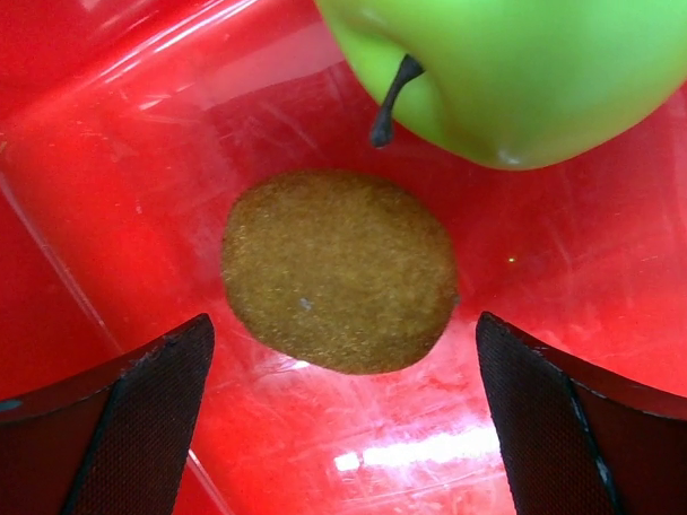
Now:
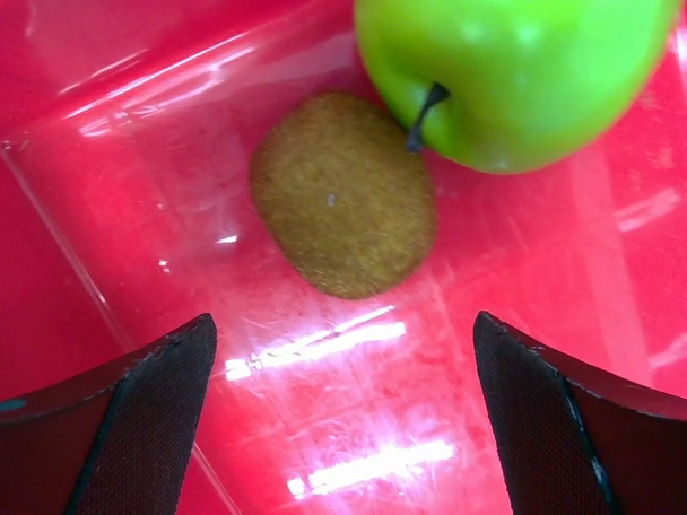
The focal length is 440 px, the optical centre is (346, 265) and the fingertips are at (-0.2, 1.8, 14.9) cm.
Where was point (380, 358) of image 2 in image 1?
[387, 381]
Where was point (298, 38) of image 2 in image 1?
[277, 19]
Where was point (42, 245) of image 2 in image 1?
[24, 252]
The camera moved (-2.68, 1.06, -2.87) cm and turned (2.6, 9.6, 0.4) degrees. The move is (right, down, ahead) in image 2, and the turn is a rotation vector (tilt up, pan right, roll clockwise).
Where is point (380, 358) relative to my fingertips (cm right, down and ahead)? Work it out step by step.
Match in image 1: (387, 381)
Lens distortion: small
With the camera's turn undone = (387, 381) rotated by (-2.6, -9.6, -0.4) degrees = (314, 402)
Parallax in x = 314 - 380 = -66 px
Pixels from centre = 314 - 346 = -32 px
Depth = (focal length × move right - pixels from centre × move ahead) / parallax = (440 × (-2.68) - (-32) × (-2.87)) / (-66) = (-1179.2 - 91.84) / (-66) = -1271.04 / (-66) = 19.3 cm
Right of the camera = (x - centre x) × depth / focal length = (380 - 346) × 19.3 / 440 = 1.5 cm
Down from the camera = (y - centre y) × depth / focal length = (358 - 265) × 19.3 / 440 = 4.1 cm
Offset = (right, down, depth) - fingertips = (1.5, 4.1, 19.3) - (-0.2, 1.8, 14.9) = (1.7, 2.3, 4.4) cm
If I closed now, would that point be between the fingertips? no
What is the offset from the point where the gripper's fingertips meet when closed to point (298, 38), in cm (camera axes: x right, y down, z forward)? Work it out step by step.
Match in image 1: (277, 19)
Lens distortion: small
With the camera's turn undone = (277, 19) rotated by (-2.6, -9.6, -0.4) degrees = (200, 36)
Parallax in x = 200 - 298 = -98 px
Pixels from centre = 200 - 346 = -146 px
Depth = (focal length × move right - pixels from centre × move ahead) / parallax = (440 × (-2.68) - (-146) × (-2.87)) / (-98) = (-1179.2 - 419.02) / (-98) = -1598.22 / (-98) = 16.3 cm
Right of the camera = (x - centre x) × depth / focal length = (298 - 346) × 16.3 / 440 = -1.8 cm
Down from the camera = (y - centre y) × depth / focal length = (38 - 265) × 16.3 / 440 = -8.4 cm
Offset = (right, down, depth) - fingertips = (-1.8, -8.4, 16.3) - (-0.2, 1.8, 14.9) = (-1.6, -10.2, 1.4) cm
If I closed now, would that point be between the fingertips? no
